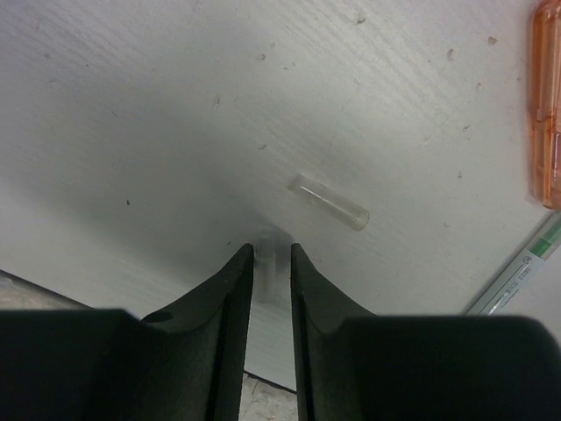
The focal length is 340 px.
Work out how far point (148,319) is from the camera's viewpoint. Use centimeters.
About 7.7 centimeters.
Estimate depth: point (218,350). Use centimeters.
About 8.5 centimeters.
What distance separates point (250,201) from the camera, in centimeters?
About 14.2 centimeters.
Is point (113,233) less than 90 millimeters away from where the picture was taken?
No.
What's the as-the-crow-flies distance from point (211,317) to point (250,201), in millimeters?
About 70 millimeters.
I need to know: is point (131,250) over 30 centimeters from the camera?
No.
